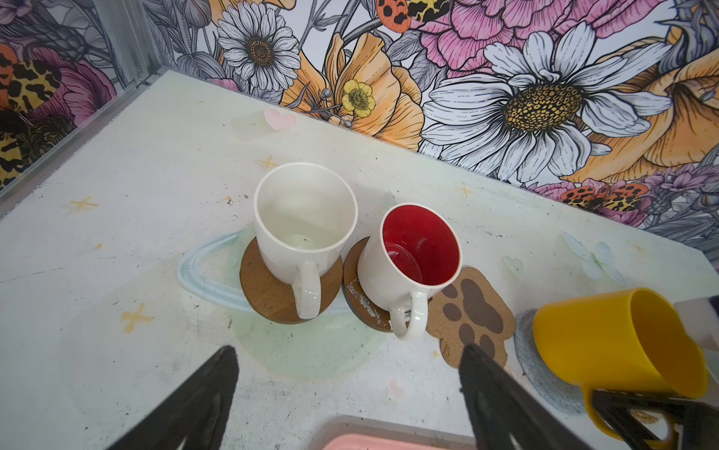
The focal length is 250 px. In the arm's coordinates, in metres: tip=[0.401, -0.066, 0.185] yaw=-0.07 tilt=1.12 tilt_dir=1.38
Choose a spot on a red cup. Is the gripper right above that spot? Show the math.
Red cup: at (388, 280)
Where the gripper would land: (298, 397)
Error right in the image: about 0.065 m
Error up in the image: about 0.079 m
Image right, in the arm's axes = (cos(yaw), sin(yaw)) = (cos(-0.07), sin(-0.07)) = (0.998, -0.070)
Image up, in the arm's axes = (-sin(yaw), cos(yaw)) = (0.070, 0.998)
Move = error right * image right + error up * image up = 0.065 * (0.998, -0.070) + 0.079 * (0.070, 0.998) = (0.070, 0.074) m
Target = tip + move = (0.401, -0.066) + (0.070, 0.074) = (0.471, 0.008) m
Length of the move = sqrt(0.070^2 + 0.074^2) = 0.102 m
Lined up (within 0.02 m)? 0.102 >= 0.02, so no
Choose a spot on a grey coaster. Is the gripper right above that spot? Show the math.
Grey coaster: at (525, 351)
Where the gripper would land: (298, 397)
Error right in the image: about 0.265 m
Error up in the image: about 0.044 m
Image right, in the arm's axes = (cos(yaw), sin(yaw)) = (cos(-0.07), sin(-0.07)) = (0.998, -0.070)
Image up, in the arm's axes = (-sin(yaw), cos(yaw)) = (0.070, 0.998)
Move = error right * image right + error up * image up = 0.265 * (0.998, -0.070) + 0.044 * (0.070, 0.998) = (0.268, 0.025) m
Target = tip + move = (0.401, -0.066) + (0.268, 0.025) = (0.669, -0.041) m
Length of the move = sqrt(0.268^2 + 0.025^2) = 0.269 m
Lined up (within 0.02 m)? 0.269 >= 0.02, so no
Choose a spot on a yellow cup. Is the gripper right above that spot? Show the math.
Yellow cup: at (618, 342)
Where the gripper would land: (298, 397)
Error right in the image: about 0.261 m
Error up in the image: about 0.032 m
Image right, in the arm's axes = (cos(yaw), sin(yaw)) = (cos(-0.07), sin(-0.07)) = (0.998, -0.070)
Image up, in the arm's axes = (-sin(yaw), cos(yaw)) = (0.070, 0.998)
Move = error right * image right + error up * image up = 0.261 * (0.998, -0.070) + 0.032 * (0.070, 0.998) = (0.263, 0.014) m
Target = tip + move = (0.401, -0.066) + (0.263, 0.014) = (0.664, -0.052) m
Length of the move = sqrt(0.263^2 + 0.014^2) = 0.263 m
Lined up (within 0.02 m)? 0.263 >= 0.02, so no
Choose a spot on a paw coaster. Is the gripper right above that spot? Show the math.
Paw coaster: at (471, 311)
Where the gripper would land: (298, 397)
Error right in the image: about 0.201 m
Error up in the image: about 0.082 m
Image right, in the arm's axes = (cos(yaw), sin(yaw)) = (cos(-0.07), sin(-0.07)) = (0.998, -0.070)
Image up, in the arm's axes = (-sin(yaw), cos(yaw)) = (0.070, 0.998)
Move = error right * image right + error up * image up = 0.201 * (0.998, -0.070) + 0.082 * (0.070, 0.998) = (0.206, 0.068) m
Target = tip + move = (0.401, -0.066) + (0.206, 0.068) = (0.607, 0.002) m
Length of the move = sqrt(0.206^2 + 0.068^2) = 0.217 m
Lined up (within 0.02 m)? 0.217 >= 0.02, so no
